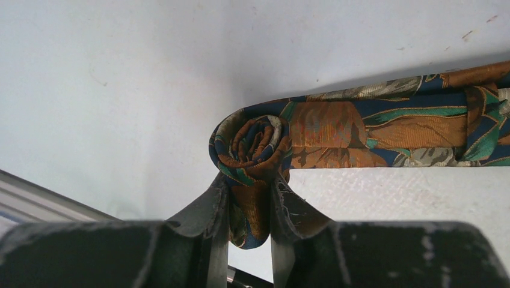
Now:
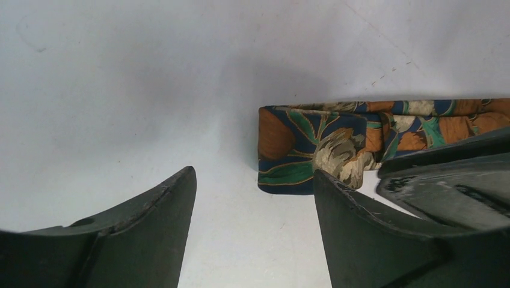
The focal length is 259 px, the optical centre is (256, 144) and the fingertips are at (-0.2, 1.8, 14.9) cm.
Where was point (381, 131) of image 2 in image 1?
[464, 119]
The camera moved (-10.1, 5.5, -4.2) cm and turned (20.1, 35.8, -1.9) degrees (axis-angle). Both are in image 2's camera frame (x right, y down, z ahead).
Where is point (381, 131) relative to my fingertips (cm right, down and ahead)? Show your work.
In image 1: (464, 119)
Lens distortion: small
With the camera's turn undone = (464, 119) rotated by (-20.1, -35.8, 1.9) degrees = (270, 213)
Shift in x = 270 − 381 = -111 px
Pixels from centre = 270 − 256 = 14 px
Depth = (focal length × move right − pixels from centre × move ahead) / shift = (259 × (-10.1) − 14 × (-4.2)) / (-111) = (-2615.9 − (-58.8)) / (-111) = -2557.1 / (-111) = 23.0 cm
Right of the camera = (x − centre x) × depth / focal length = (381 − 256) × 23.0 / 259 = 11.1 cm
Down from the camera = (y − centre y) × depth / focal length = (131 − 144) × 23.0 / 259 = -1.2 cm
Offset = (right, down, depth) − fingertips = (11.1, -1.2, 23.0) − (-0.2, 1.8, 14.9) = (11.3, -3.0, 8.1) cm
Between the fingers? no
